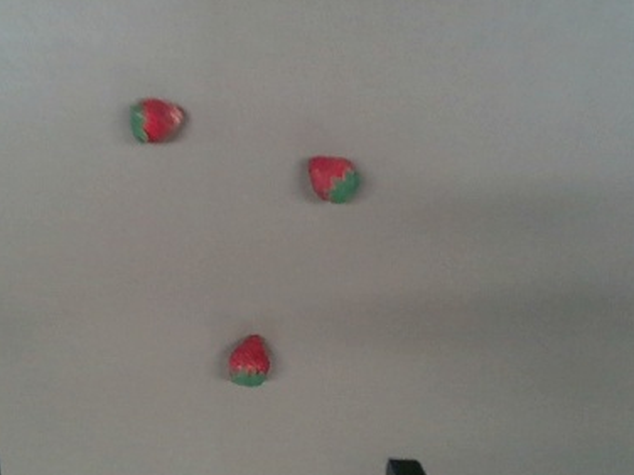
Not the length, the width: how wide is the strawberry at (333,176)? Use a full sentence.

To fit around the strawberry at (333,176), the fingers should spread 3.3 cm.

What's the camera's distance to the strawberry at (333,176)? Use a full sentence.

The strawberry at (333,176) appears at a camera distance of 45.4 cm.

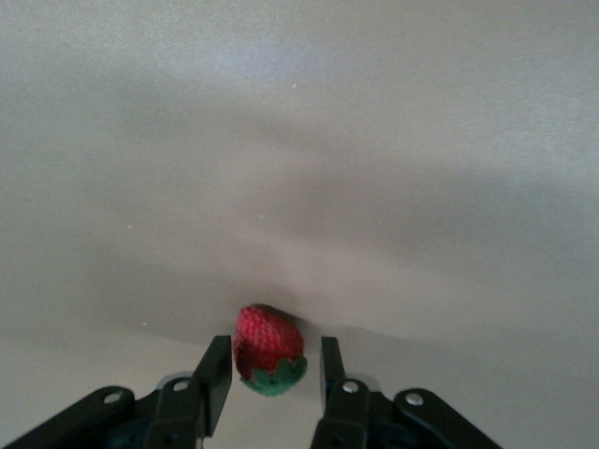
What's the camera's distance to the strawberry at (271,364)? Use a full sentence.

The strawberry at (271,364) appears at a camera distance of 15.1 cm.

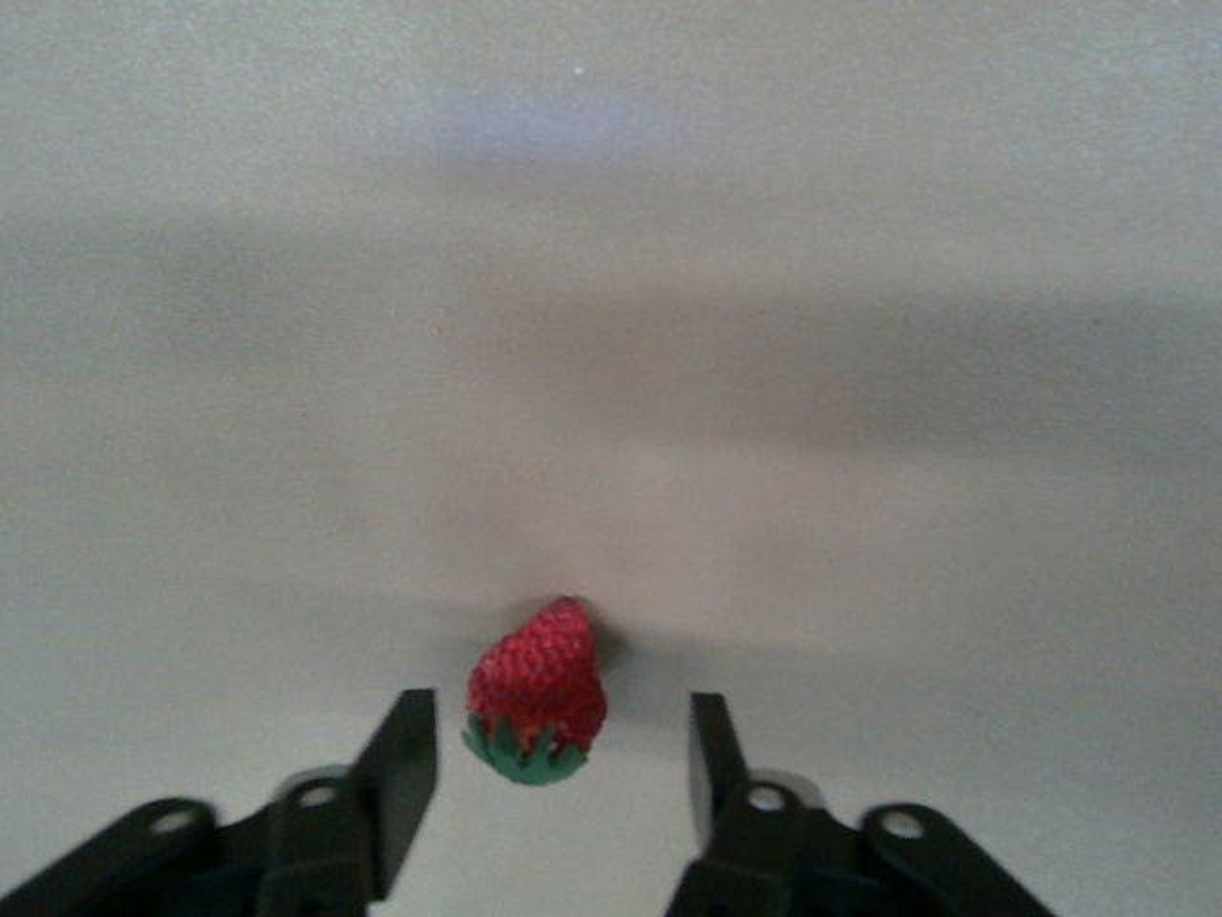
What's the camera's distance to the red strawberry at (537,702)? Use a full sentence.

The red strawberry at (537,702) appears at a camera distance of 15.4 cm.

